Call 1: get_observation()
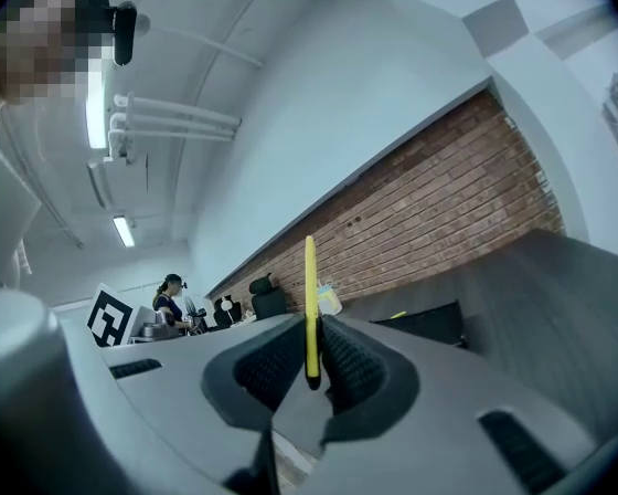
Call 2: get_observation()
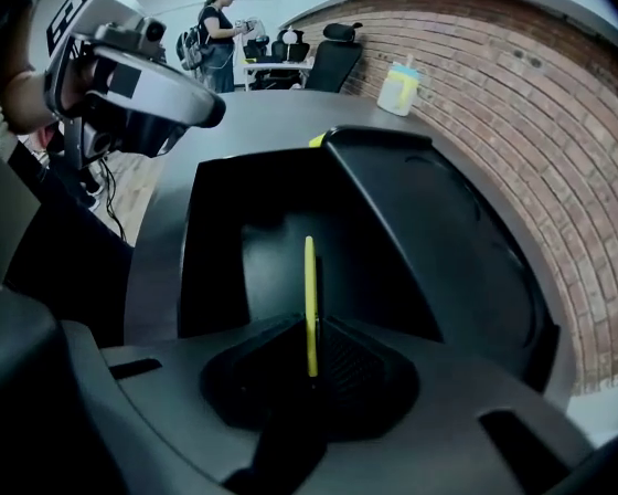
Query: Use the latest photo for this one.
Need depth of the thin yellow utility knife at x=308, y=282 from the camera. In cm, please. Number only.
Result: 12.0
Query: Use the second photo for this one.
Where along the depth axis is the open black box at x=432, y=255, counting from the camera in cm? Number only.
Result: 8.3
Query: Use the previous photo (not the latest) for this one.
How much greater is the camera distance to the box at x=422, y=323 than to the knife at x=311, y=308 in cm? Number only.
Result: 20.0
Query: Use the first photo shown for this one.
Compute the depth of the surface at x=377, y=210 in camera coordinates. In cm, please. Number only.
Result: 93.2
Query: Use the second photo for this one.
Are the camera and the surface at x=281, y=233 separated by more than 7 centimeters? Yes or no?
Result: yes
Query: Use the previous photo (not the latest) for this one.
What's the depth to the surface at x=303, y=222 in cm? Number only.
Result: 132.7
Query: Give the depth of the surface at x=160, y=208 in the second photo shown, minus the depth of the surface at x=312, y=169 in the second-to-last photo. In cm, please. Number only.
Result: -85.8
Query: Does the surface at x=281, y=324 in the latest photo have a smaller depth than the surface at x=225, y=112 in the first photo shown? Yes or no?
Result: yes
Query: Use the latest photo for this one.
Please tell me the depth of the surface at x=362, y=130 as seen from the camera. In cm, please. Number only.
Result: 12.3
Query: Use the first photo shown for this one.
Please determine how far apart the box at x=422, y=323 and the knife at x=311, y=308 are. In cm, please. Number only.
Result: 34.2
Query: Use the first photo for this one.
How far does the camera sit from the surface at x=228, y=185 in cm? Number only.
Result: 180.4
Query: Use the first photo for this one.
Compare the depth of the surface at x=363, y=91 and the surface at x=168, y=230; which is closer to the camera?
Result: surface at x=363, y=91
